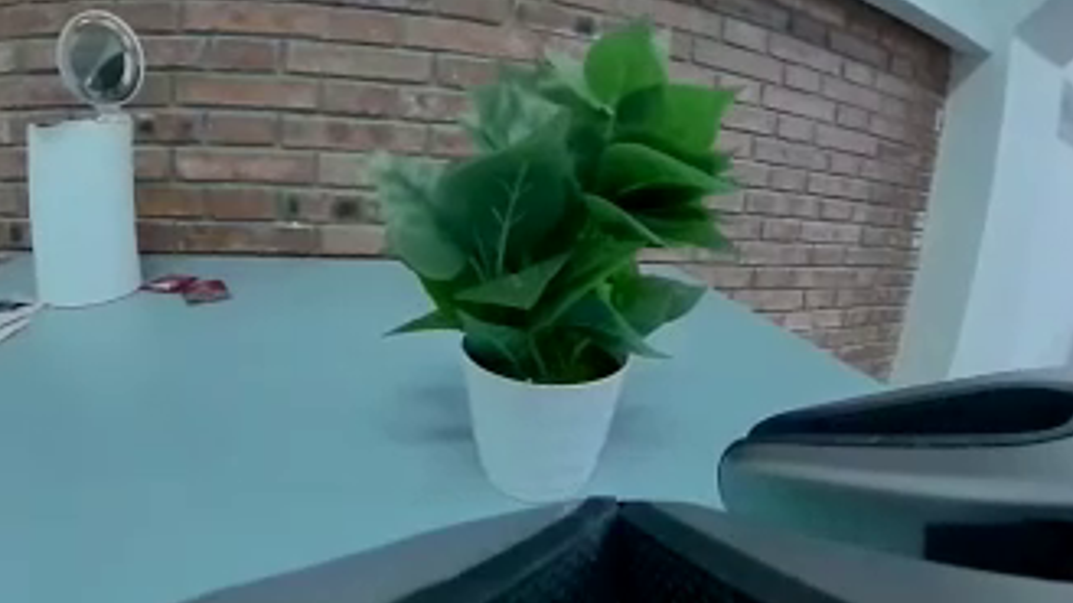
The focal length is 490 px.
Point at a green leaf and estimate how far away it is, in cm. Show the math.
Location: (402, 184)
Edge pixels: (396, 157), (434, 278)
Apparent size = √((434 - 396)² + (278 - 157)²) = 127 px
Physical size ≈ 6.2 cm
Distance = focal length · physical size / apparent size = 490 · 6.2 / 127 = 23.9 cm
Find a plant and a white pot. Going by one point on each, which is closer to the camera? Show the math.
Plant: pixel (598, 161), depth ≈ 23.7 cm
White pot: pixel (533, 431), depth ≈ 26.9 cm
Compare the depths: 23.7 < 26.9
Closer: plant
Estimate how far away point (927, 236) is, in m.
1.299
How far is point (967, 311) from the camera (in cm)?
118.3
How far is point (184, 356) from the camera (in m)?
0.374
